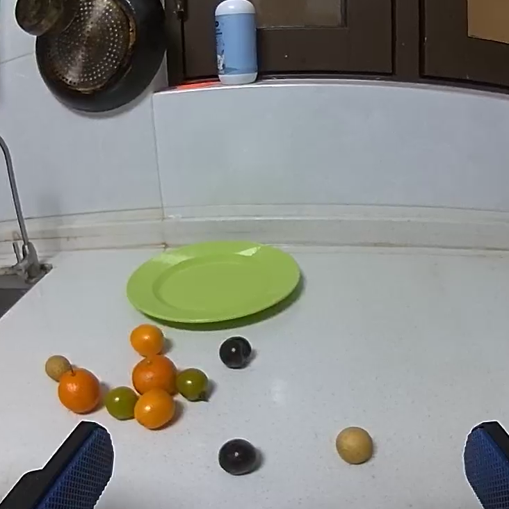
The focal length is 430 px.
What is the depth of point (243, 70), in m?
0.556
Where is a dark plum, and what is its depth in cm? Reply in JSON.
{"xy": [235, 351], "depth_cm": 38.9}
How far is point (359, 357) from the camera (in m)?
0.409
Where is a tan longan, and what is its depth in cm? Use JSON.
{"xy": [58, 366], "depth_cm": 36.9}
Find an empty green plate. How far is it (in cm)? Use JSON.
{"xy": [214, 281], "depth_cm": 54.7}
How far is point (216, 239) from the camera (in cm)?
66.1
